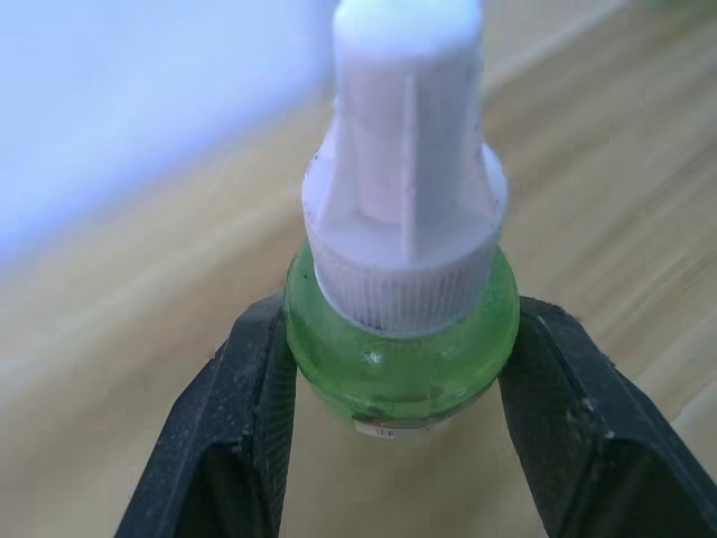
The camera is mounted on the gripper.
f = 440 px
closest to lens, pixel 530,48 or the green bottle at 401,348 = the green bottle at 401,348
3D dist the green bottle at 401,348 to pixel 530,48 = 8 inches
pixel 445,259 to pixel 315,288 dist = 1 inch
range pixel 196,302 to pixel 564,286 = 5 inches
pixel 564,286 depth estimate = 5 inches
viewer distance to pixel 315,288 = 3 inches
